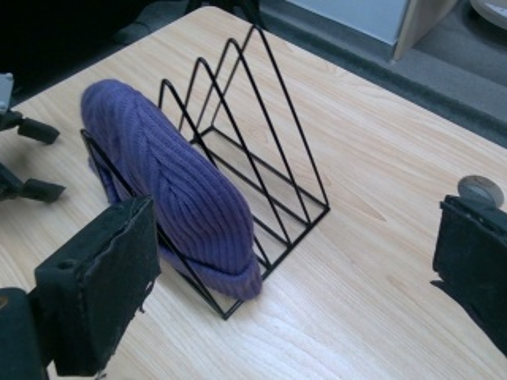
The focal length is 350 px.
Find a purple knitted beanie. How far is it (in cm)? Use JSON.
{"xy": [203, 214], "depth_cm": 23.0}
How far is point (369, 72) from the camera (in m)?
1.445
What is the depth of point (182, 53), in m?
0.545
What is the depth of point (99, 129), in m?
0.250
